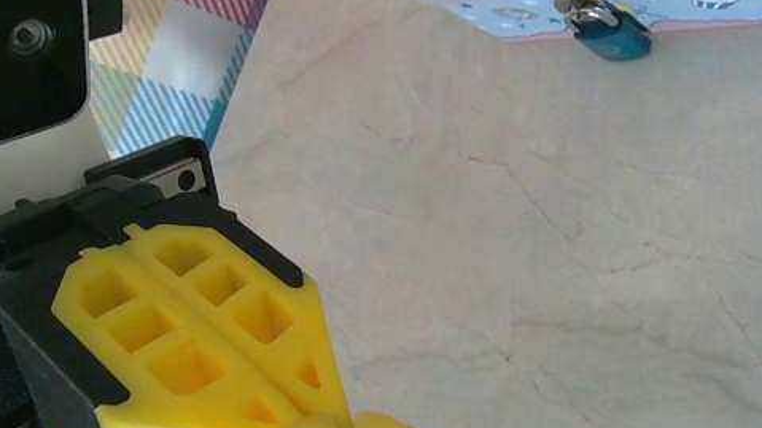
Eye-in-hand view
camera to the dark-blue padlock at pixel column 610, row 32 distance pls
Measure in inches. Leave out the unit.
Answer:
10.8
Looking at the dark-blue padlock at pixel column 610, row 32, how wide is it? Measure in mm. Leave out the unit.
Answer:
21
